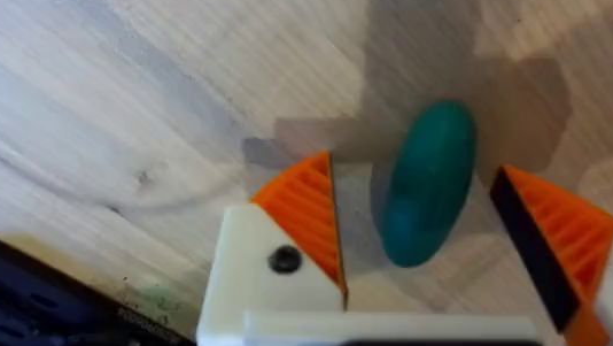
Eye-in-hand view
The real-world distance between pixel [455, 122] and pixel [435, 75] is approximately 1 inch.
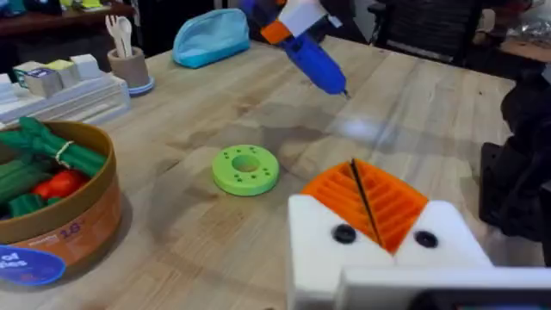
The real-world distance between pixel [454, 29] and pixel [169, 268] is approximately 69 inches.
